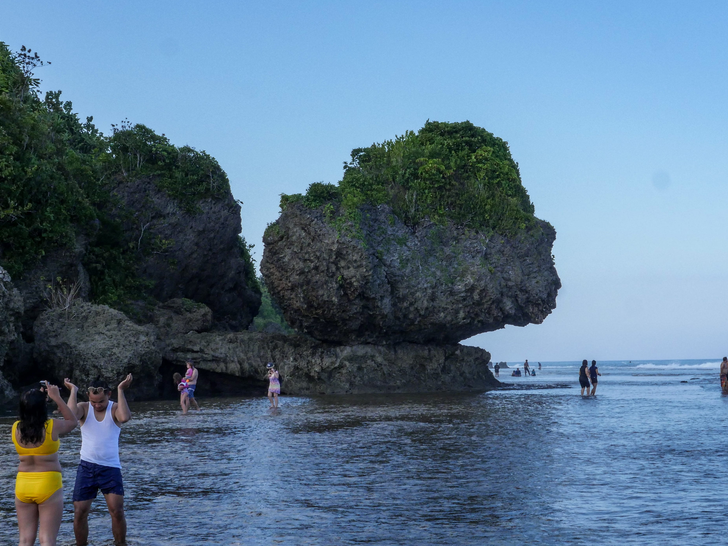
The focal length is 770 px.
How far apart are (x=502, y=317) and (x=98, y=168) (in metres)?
24.6

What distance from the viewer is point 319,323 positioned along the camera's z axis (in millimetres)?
40475

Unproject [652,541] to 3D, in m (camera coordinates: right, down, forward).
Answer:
(2.99, 2.78, 7.75)

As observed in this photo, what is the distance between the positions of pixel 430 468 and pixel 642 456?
175 inches

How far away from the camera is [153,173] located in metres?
46.7

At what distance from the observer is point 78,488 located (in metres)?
8.00

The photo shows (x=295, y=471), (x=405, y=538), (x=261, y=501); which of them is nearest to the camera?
(x=405, y=538)

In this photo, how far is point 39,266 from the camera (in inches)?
1413

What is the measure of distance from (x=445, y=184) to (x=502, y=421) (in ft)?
76.7

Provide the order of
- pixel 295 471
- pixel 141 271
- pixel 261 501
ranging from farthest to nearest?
pixel 141 271 → pixel 295 471 → pixel 261 501

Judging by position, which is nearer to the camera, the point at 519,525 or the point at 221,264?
the point at 519,525

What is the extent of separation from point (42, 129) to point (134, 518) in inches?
1216

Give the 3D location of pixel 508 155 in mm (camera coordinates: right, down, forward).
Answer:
(8966, -7311, 47514)

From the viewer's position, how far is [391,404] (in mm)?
29976

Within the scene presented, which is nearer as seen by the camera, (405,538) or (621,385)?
(405,538)

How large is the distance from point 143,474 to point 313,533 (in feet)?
18.1

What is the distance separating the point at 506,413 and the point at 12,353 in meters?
20.3

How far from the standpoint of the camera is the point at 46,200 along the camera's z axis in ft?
115

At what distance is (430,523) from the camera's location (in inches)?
346

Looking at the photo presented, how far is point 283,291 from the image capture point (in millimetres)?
39913

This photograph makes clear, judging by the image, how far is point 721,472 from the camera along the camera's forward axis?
12.2 metres

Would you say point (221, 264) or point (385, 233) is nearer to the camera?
point (385, 233)

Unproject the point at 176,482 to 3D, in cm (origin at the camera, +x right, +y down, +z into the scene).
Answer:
(-291, 326, 1198)
